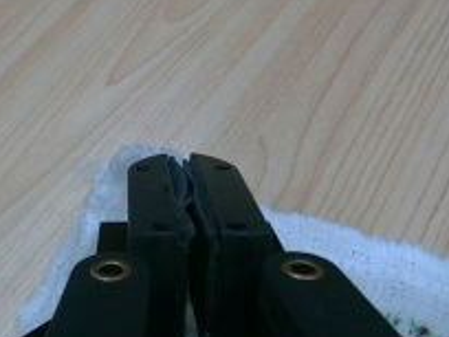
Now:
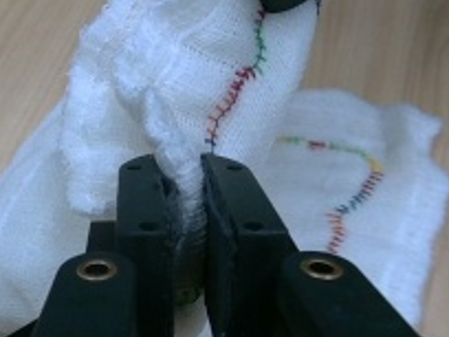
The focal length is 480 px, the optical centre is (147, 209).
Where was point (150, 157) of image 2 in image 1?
moved
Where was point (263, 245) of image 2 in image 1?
on the gripper
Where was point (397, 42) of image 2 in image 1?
out of view
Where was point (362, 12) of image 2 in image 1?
out of view
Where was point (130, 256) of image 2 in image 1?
on the gripper
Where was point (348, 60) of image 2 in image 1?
out of view
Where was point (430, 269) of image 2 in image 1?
out of view
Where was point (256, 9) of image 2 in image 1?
out of view
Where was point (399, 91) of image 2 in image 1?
out of view
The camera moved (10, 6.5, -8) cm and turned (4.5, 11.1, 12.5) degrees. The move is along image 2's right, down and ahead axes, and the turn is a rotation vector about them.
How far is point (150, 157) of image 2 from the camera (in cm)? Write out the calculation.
Match in image 1: it moved, so can't triangulate
Depth ≈ 10.4 cm
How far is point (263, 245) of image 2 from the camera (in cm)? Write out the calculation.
Match in image 1: it moves with the camera, so can't triangulate
Depth ≈ 7.8 cm
